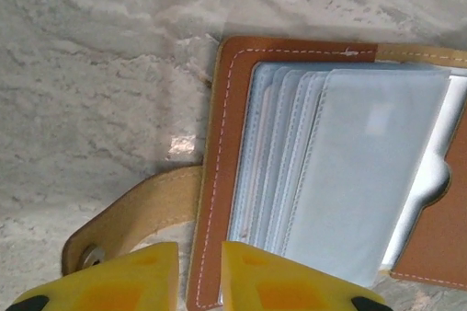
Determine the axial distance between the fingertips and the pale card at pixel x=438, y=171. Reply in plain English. Along the tool axis, the pale card at pixel x=438, y=171 sits beyond the tool tip by 2.1 inches.
